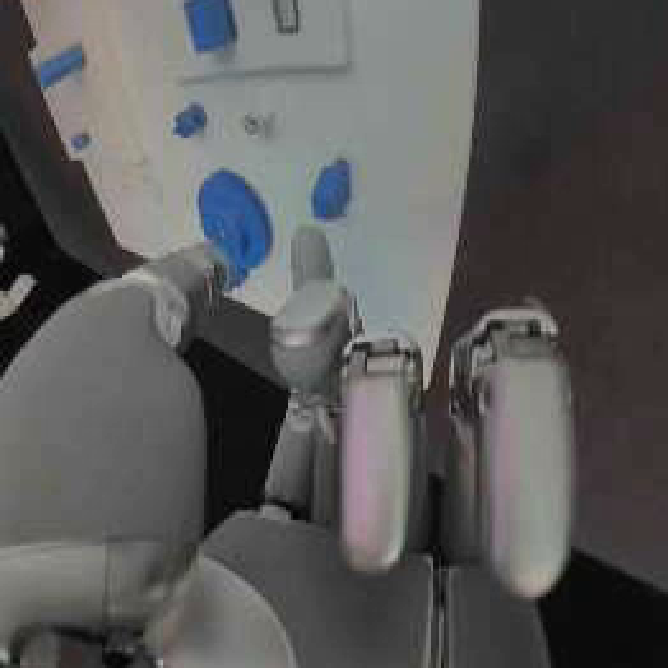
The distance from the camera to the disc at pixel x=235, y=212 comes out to 20.4 centimetres.
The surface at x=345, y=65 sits 13.1 centimetres from the camera.
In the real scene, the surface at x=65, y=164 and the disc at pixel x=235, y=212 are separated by 31.3 centimetres, point to point.
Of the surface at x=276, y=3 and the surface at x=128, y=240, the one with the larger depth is the surface at x=128, y=240.
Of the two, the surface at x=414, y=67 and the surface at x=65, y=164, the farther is the surface at x=65, y=164.
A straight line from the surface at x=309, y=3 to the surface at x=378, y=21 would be 2.9 centimetres long.
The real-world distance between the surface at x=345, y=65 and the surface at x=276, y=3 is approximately 3.7 centimetres.
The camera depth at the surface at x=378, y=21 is 11.8 centimetres.
